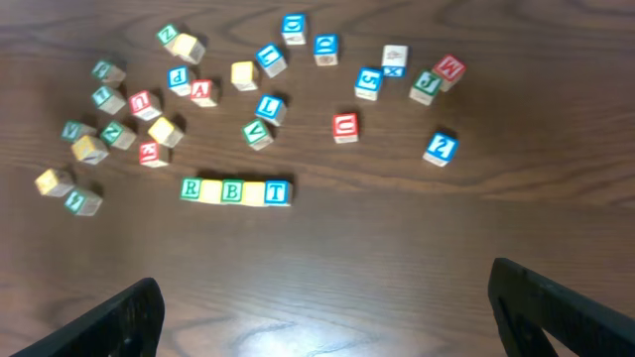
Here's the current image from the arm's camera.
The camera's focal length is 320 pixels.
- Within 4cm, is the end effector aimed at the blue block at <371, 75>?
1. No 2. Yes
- 1
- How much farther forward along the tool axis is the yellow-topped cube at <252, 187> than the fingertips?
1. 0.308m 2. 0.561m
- 1
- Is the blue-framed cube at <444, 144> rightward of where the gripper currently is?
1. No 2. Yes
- 2
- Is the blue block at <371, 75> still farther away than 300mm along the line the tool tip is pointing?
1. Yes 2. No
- 1
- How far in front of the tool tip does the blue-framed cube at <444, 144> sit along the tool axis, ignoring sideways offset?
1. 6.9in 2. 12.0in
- 2
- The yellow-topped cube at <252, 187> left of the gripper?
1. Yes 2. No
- 1
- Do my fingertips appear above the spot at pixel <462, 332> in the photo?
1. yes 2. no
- 1
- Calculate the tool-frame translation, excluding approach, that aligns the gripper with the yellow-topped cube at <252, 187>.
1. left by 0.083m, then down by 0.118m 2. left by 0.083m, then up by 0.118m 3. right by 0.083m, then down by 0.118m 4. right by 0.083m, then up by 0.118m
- 1
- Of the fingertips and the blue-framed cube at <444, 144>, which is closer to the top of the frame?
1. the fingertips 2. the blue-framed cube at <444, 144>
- 2
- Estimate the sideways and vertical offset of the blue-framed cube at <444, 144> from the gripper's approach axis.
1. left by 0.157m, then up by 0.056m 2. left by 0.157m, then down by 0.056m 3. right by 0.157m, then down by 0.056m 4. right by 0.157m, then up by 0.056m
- 3
